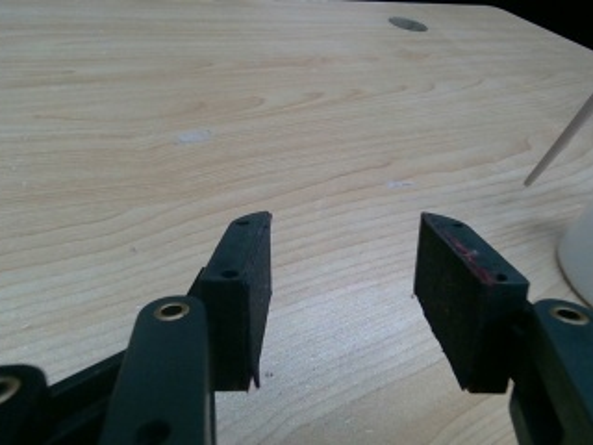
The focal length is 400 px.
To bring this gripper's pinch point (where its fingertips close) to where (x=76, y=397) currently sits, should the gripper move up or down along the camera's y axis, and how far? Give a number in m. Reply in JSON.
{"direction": "down", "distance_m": 0.020}

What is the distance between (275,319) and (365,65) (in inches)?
11.22

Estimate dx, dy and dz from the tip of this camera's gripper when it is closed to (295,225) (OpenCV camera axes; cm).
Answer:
(-1.3, -0.6, 8.8)

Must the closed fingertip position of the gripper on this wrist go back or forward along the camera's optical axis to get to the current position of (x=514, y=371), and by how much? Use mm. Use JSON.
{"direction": "back", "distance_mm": 42}

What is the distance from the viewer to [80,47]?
1.013 ft

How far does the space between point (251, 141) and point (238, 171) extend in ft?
0.104

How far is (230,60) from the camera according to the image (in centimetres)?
33.2

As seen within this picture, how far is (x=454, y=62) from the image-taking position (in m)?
0.412

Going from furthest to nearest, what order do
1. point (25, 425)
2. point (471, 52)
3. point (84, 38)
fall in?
point (471, 52) → point (84, 38) → point (25, 425)

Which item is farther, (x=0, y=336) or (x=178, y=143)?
(x=178, y=143)

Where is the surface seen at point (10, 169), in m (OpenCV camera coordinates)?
(-0.142, -0.026, 0.201)

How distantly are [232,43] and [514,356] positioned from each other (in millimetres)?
354

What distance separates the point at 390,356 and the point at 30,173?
19.0 cm

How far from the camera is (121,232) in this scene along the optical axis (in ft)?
0.597

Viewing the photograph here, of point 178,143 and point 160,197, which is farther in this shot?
point 178,143

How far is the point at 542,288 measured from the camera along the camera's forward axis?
19.3cm

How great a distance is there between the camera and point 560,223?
0.234 m

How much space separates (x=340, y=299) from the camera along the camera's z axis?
0.172m

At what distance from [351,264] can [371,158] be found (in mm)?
93

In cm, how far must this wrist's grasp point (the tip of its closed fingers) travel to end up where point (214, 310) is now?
4.8

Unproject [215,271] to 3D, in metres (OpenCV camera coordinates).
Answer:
(-0.015, 0.009, 0.077)

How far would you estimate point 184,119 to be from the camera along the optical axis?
25.7cm

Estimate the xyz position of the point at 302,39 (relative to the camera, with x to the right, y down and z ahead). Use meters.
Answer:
(0.007, -0.178, 0.392)

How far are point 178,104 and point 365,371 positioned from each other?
208mm

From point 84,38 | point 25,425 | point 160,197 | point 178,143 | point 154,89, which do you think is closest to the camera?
point 25,425

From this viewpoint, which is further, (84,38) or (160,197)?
(84,38)

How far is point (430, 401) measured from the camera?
14.4cm
